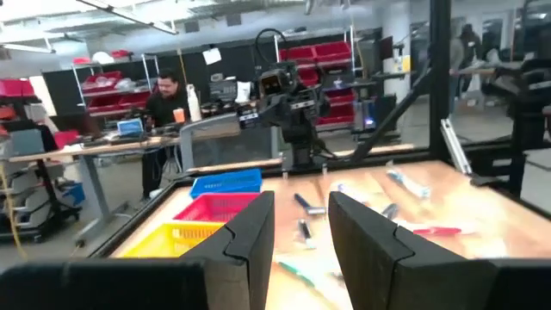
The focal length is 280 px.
sensor-to-yellow basket at x=176, y=236 distance ... 45.4 cm
fingertip-to-yellow basket at x=176, y=236 lateral offset ... Left 17.6 cm
Image vertical correction to aim the gripper at the yellow basket at x=176, y=236 ... Down
